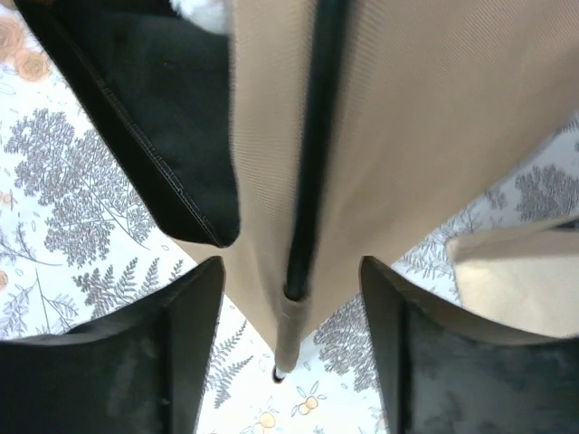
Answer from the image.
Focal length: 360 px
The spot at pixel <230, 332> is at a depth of 11.1in.
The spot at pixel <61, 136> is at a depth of 11.9in.
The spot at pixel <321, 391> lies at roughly 10.9in from the camera.
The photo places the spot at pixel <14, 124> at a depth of 11.9in.
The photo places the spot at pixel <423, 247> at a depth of 11.5in.
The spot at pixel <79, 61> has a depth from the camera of 12.2in.
